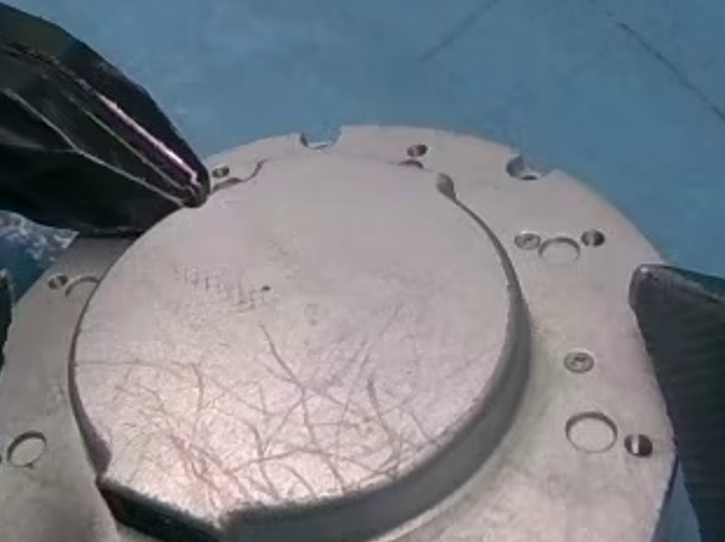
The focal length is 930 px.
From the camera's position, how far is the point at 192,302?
11.2 cm

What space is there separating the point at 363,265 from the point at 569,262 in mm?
26

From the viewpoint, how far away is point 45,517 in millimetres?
101

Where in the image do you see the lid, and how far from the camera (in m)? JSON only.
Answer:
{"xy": [298, 332], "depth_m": 0.106}

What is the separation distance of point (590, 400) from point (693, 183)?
0.090m

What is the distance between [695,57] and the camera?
0.660ft

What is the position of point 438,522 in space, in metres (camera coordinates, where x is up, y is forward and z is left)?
(-0.025, 0.097, -0.007)

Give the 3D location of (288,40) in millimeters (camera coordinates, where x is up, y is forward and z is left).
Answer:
(55, 219, 17)

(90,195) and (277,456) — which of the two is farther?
(90,195)

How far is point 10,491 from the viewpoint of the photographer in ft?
0.338

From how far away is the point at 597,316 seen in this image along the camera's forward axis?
0.368ft

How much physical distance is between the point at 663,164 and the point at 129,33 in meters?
0.129

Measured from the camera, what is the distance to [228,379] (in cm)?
10.3

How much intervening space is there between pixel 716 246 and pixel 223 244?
9.6 centimetres

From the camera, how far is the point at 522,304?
109mm

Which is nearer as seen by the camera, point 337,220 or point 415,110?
point 337,220

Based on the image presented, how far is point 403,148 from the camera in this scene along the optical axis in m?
0.133
